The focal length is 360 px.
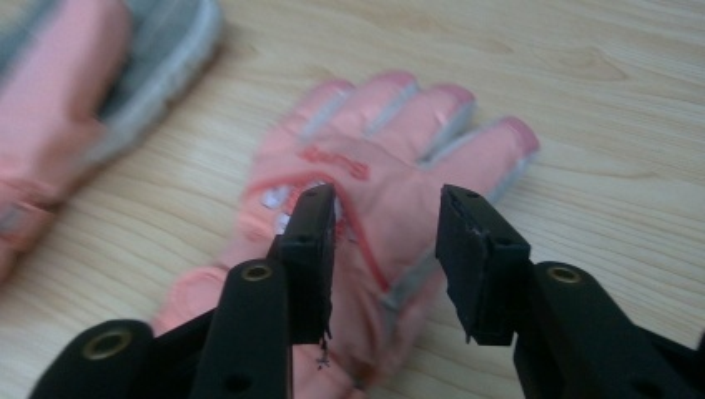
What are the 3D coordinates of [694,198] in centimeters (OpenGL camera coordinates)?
(17.2, 0.0, -18.1)

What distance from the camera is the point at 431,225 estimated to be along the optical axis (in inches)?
5.22

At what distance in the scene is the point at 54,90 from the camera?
0.154 m

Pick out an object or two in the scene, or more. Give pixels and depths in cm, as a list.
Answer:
- pink glove [374, 206]: 13.2 cm

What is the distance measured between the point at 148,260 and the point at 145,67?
98mm

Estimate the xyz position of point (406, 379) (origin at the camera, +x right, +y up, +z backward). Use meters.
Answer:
(0.023, -0.075, -0.149)

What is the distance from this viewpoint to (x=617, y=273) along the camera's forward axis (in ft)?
0.545

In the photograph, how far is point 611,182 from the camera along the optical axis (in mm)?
185

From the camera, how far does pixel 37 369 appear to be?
6.02 inches

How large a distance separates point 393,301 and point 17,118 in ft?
0.562

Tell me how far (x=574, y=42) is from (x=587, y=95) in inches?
1.62

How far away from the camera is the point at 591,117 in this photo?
0.201 m

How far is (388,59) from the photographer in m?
0.219

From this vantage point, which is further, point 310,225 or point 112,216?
point 112,216

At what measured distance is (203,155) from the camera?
0.634ft

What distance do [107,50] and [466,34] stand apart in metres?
0.198

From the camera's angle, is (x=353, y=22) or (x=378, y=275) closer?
(x=378, y=275)
